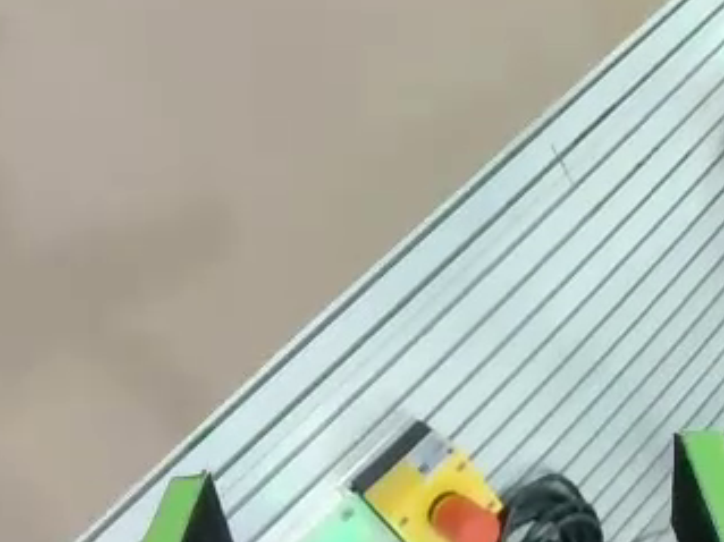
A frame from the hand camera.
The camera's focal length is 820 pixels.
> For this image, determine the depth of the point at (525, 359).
approximately 66.1 centimetres
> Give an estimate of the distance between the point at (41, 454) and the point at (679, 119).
approximately 58.1 centimetres
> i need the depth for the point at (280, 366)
approximately 56.2 centimetres
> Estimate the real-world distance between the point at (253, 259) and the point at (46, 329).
approximately 10.1 centimetres
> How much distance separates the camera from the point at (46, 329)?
approximately 34.6 centimetres
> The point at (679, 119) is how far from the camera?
approximately 68.2 centimetres
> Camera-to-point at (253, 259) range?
approximately 38.3 centimetres
